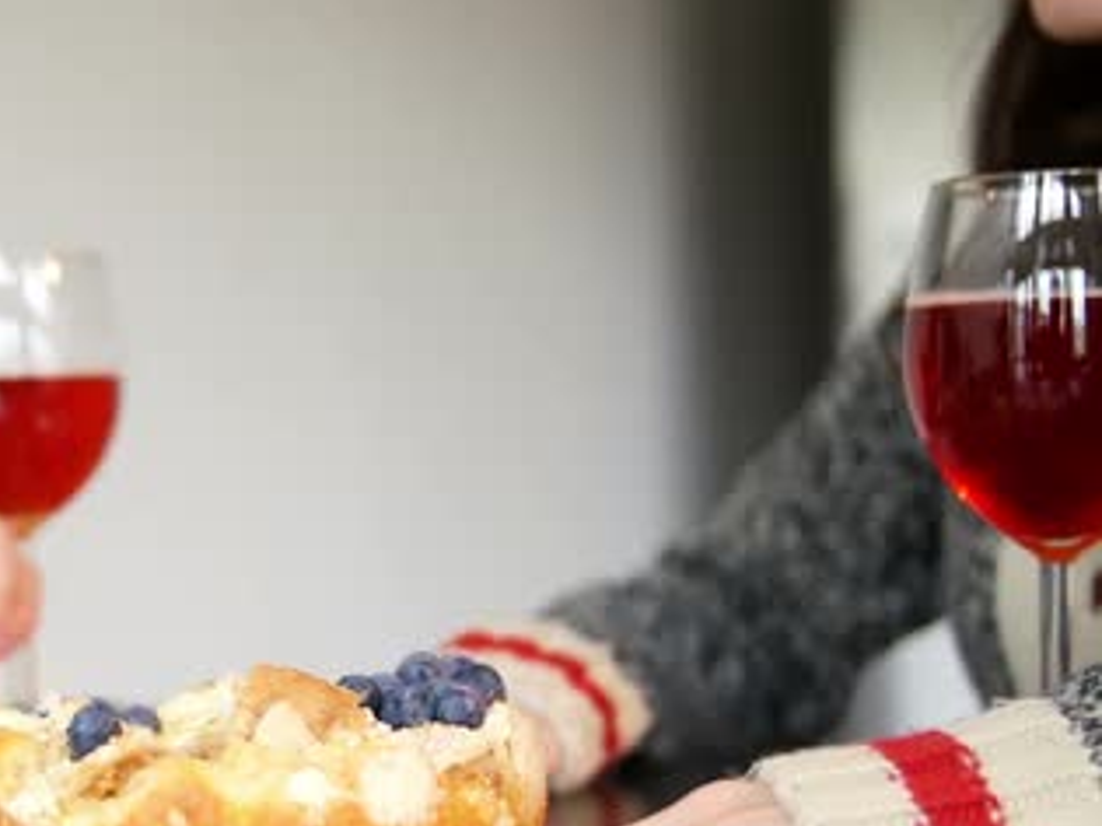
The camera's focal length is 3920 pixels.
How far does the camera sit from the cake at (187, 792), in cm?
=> Approx. 117.1 cm
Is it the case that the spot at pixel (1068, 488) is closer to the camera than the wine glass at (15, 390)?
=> Yes
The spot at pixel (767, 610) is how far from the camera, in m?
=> Approx. 1.843 m
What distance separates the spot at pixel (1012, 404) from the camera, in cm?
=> Approx. 125.8 cm
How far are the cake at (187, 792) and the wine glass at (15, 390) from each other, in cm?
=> Approx. 61.0 cm
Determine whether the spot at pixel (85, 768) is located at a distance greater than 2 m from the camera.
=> No
